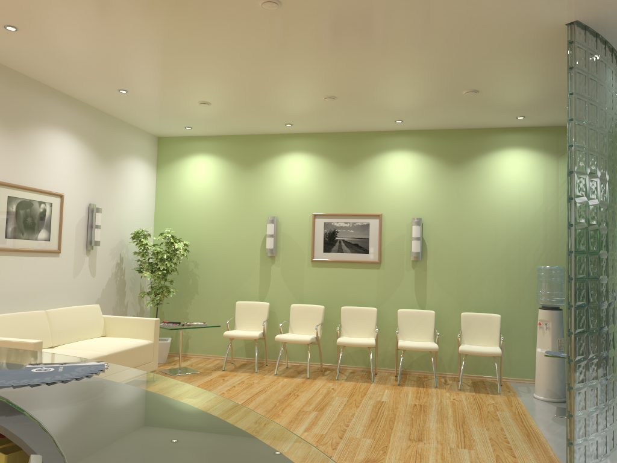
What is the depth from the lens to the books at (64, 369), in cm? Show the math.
Opposite edges: (19, 371), (105, 369)
True size across the view ≈ 24.3 cm
Size in pixels = √((105 − 19)² + (371 − 369)²) = 86 px
Focal length ≈ 530 px
Depth = focal length × true size ÷ size in pixels = 530 × 24.3 ÷ 86 = 149.8 cm
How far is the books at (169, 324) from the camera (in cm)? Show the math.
Opposite edges: (161, 323), (181, 324)
True size across the view ≈ 25.6 cm
Size in pixels = √((181 − 161)² + (324 − 323)²) = 20 px
Depth = focal length × true size ÷ size in pixels = 530 × 25.6 ÷ 20 = 678.4 cm
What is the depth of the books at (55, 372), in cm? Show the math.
Opposite edges: (0, 374), (105, 369)
True size across the view ≈ 29.1 cm
Size in pixels = √((105 − 0)² + (374 − 369)²) = 105 px
Depth = focal length × true size ÷ size in pixels = 530 × 29.1 ÷ 105 = 146.9 cm
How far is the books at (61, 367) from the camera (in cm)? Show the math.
Opposite edges: (26, 367), (107, 365)
True size across the view ≈ 23.3 cm
Size in pixels = √((107 − 26)² + (367 − 365)²) = 81 px
Depth = focal length × true size ÷ size in pixels = 530 × 23.3 ÷ 81 = 152.5 cm
